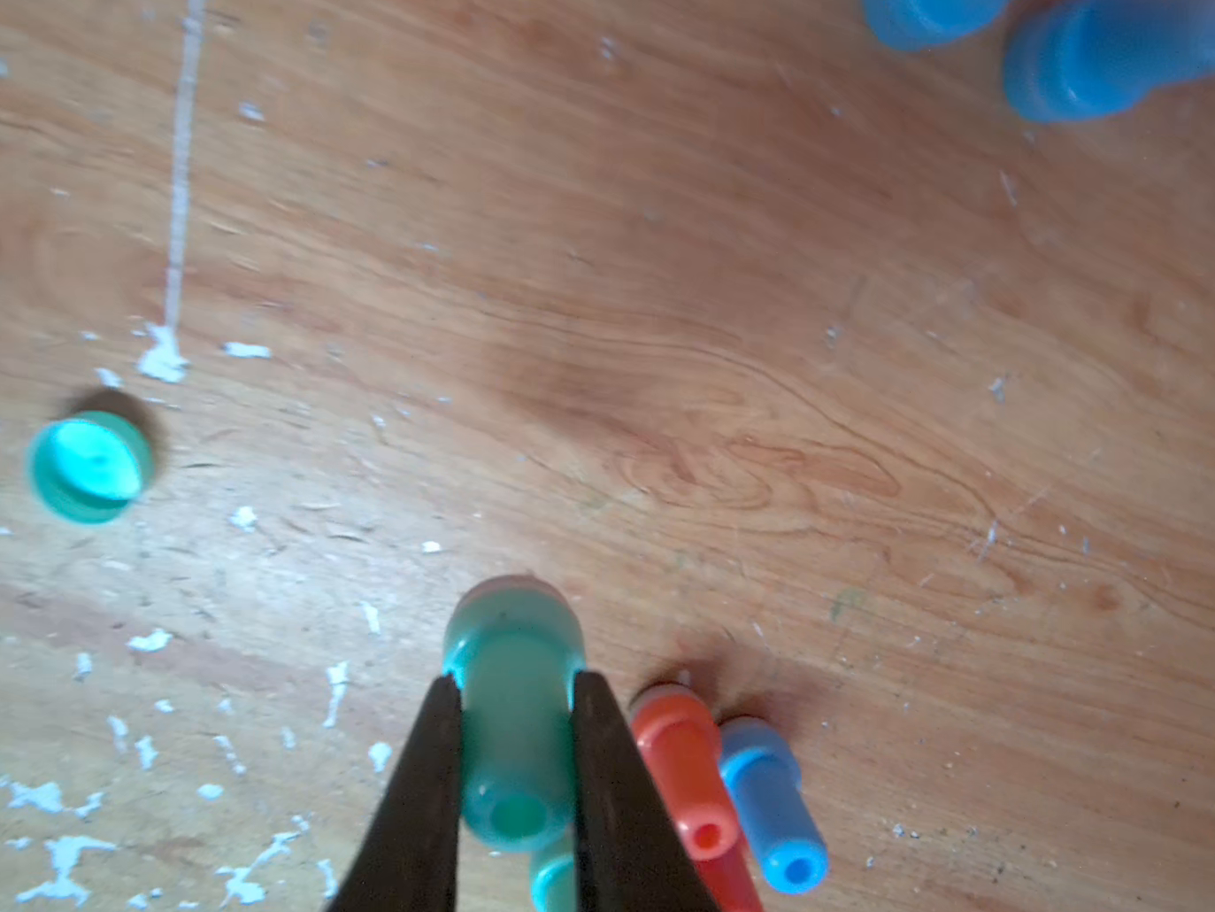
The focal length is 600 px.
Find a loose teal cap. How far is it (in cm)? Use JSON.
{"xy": [92, 468], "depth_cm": 14.9}
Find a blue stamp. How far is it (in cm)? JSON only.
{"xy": [765, 781], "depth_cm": 16.4}
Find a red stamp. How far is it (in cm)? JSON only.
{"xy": [688, 758], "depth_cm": 15.8}
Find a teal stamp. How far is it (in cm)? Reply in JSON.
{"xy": [513, 636], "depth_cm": 9.6}
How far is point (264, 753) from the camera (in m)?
0.177
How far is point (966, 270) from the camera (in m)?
0.157
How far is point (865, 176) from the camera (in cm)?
15.0
